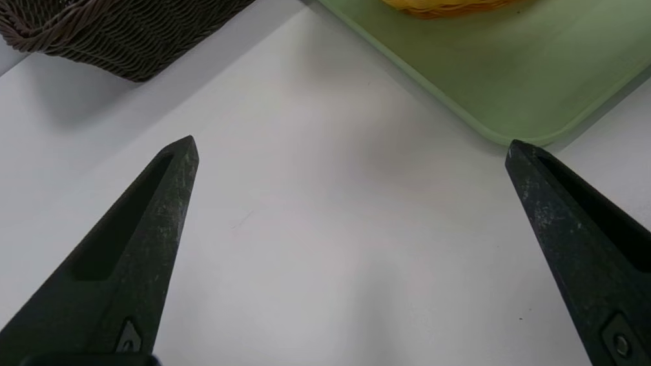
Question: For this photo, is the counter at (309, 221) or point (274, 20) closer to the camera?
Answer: It looks like the counter at (309, 221) is nearer.

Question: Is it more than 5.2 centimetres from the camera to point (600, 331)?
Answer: yep

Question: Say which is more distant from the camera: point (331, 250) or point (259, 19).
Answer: I think point (259, 19).

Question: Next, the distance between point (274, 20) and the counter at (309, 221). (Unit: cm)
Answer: Roughly 18.7 centimetres.

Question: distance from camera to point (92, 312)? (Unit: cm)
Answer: Estimated at 6.8 centimetres.

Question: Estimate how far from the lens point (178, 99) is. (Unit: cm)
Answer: Around 34.2 centimetres.

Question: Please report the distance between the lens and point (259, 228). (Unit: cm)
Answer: 27.0 centimetres.

